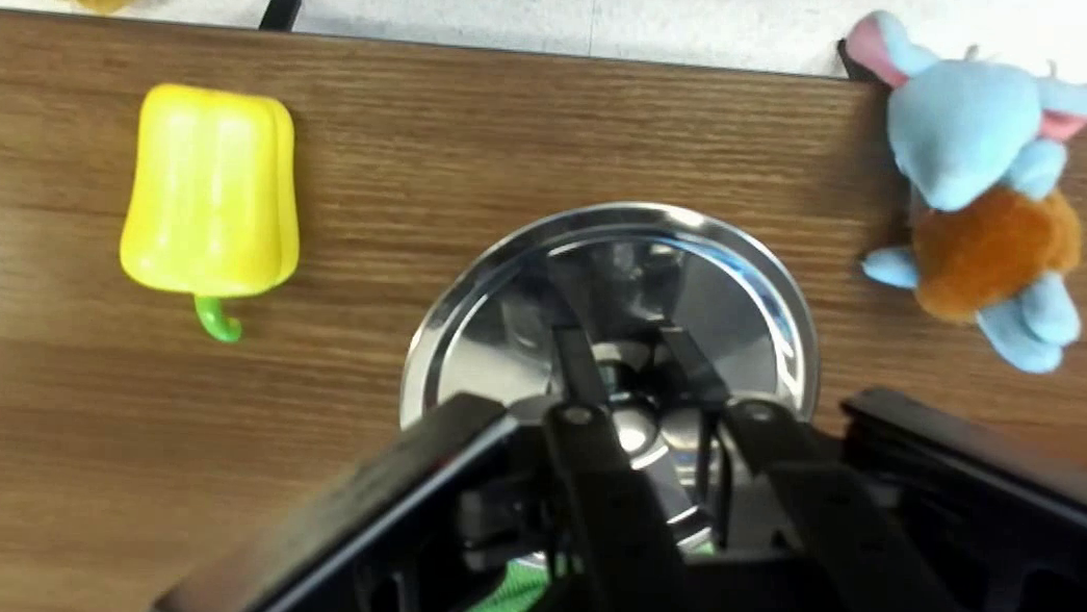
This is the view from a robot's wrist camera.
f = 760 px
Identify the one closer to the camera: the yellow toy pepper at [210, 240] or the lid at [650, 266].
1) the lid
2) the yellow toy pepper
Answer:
1) the lid
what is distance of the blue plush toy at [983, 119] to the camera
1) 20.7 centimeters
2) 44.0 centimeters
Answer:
1) 20.7 centimeters
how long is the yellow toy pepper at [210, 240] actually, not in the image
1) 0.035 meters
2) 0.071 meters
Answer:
2) 0.071 meters
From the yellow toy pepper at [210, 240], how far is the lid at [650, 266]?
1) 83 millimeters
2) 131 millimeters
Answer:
2) 131 millimeters
